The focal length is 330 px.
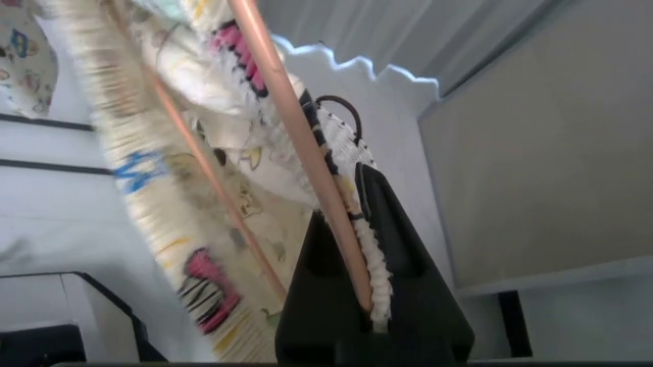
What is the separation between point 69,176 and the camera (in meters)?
0.940

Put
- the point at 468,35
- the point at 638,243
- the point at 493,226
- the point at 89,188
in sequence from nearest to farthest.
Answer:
the point at 638,243
the point at 89,188
the point at 493,226
the point at 468,35

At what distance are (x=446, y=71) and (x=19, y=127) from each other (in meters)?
1.655

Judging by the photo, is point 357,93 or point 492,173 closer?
point 492,173

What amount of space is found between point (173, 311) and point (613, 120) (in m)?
1.291

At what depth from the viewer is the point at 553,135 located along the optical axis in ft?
3.233

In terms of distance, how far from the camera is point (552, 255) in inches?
37.88

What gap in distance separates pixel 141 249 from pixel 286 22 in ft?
3.190

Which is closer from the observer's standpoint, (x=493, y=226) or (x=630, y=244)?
(x=630, y=244)

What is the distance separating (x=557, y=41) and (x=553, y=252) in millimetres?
645

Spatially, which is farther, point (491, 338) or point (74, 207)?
point (491, 338)

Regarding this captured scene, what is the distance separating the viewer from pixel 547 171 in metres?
0.991

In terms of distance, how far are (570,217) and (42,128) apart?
1.558m

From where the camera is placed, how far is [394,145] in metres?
1.424

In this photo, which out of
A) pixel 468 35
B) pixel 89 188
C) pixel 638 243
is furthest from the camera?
pixel 468 35

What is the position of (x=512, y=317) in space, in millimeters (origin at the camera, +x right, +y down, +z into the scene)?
(701, 502, 1205)

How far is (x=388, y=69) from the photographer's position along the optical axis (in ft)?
5.142

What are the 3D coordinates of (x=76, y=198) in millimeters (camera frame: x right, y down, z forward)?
(-706, 46, 928)

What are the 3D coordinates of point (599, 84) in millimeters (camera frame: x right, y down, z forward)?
(754, -269, 886)

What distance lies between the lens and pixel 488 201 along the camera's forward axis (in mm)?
1163

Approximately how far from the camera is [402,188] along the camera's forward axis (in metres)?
1.369

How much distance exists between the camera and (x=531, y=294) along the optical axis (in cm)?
114.4

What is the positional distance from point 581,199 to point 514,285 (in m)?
0.344
